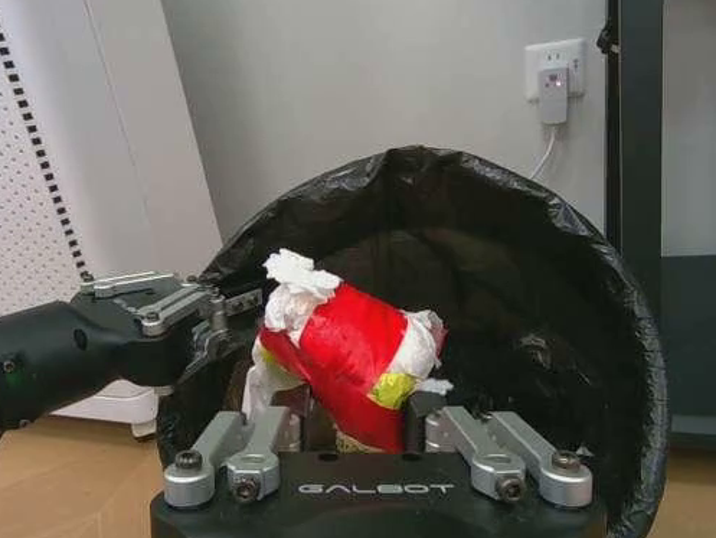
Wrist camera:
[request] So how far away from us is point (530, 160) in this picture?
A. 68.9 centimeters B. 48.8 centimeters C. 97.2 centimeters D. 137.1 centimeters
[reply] C. 97.2 centimeters
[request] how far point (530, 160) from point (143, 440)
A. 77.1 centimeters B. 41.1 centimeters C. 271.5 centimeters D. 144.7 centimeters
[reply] A. 77.1 centimeters
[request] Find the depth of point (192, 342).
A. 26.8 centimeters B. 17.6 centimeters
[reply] A. 26.8 centimeters
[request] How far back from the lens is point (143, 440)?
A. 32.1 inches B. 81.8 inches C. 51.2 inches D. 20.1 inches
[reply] A. 32.1 inches
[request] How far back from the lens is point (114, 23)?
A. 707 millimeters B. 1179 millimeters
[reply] A. 707 millimeters
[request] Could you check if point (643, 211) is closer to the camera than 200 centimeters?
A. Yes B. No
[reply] A. Yes
